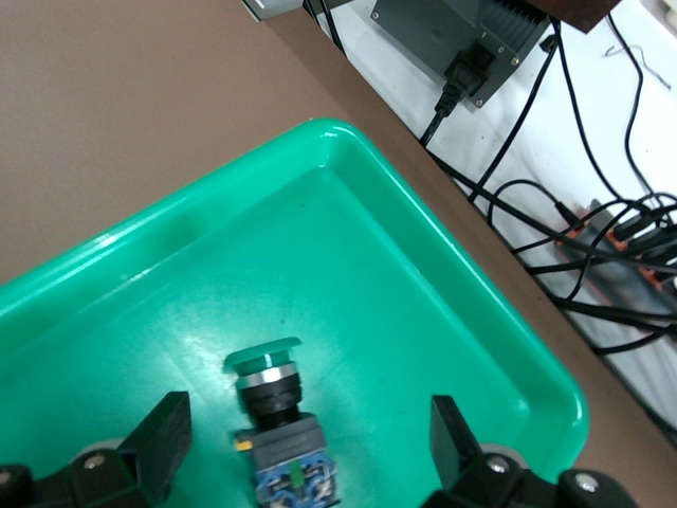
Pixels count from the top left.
(1) Please tell me the depth of the green tray @ x=304, y=240 as seen from the camera. Measure in meters. Just the number.
Solution: 0.251
(2) alignment move for the green tray @ x=304, y=240? Measure in meters.
Solution: left by 0.011; up by 0.058
